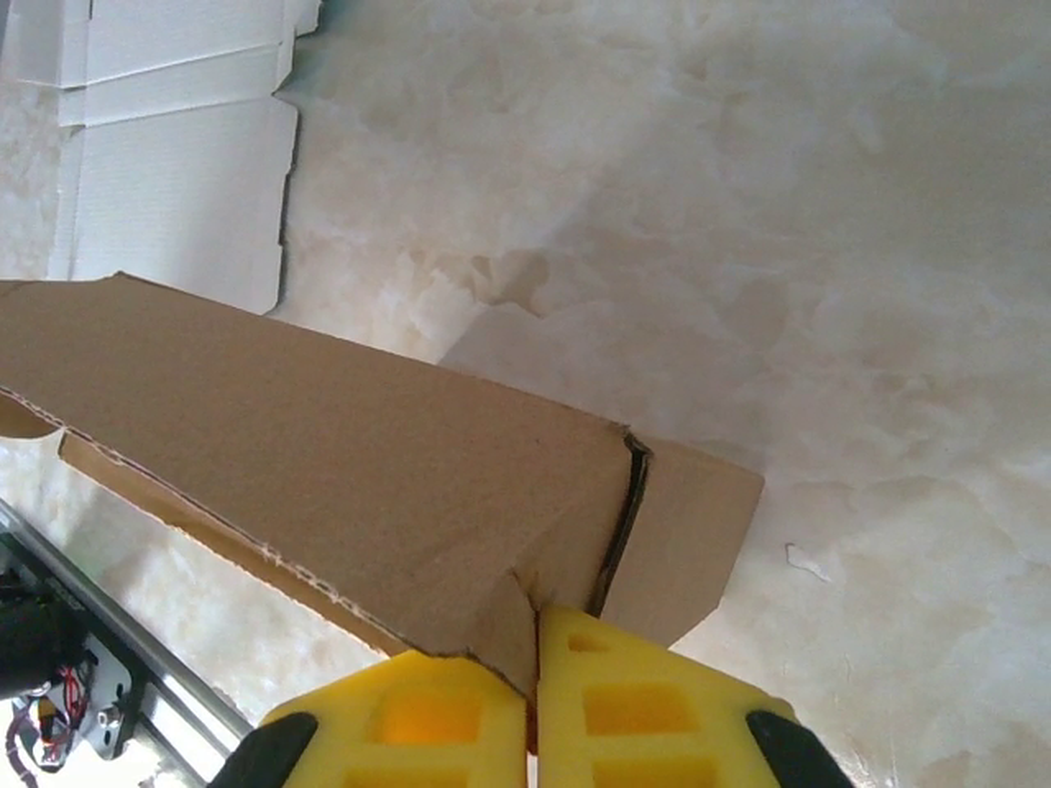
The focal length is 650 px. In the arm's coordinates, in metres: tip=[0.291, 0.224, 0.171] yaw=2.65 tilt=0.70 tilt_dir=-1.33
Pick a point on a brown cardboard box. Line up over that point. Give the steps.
Brown cardboard box: at (424, 501)
Spot straight below the gripper: (622, 589)
Gap right in the image ~ -0.007 m
Gap up in the image ~ 0.022 m
Image right, in the arm's axes = (cos(yaw), sin(yaw)) = (cos(2.65), sin(2.65)) = (-0.882, 0.472)
Image up, in the arm's axes = (-sin(yaw), cos(yaw)) = (-0.472, -0.882)
Move = gap right * image right + gap up * image up = -0.007 * (-0.882, 0.472) + 0.022 * (-0.472, -0.882) = (-0.004, -0.023) m
New position = tip + move = (0.291, 0.224) + (-0.004, -0.023) = (0.287, 0.201) m
Distance to move = sqrt((-0.004)**2 + (-0.023)**2) = 0.023 m
Lined up to begin with (within 0.02 m)? 0.023 >= 0.02, so no
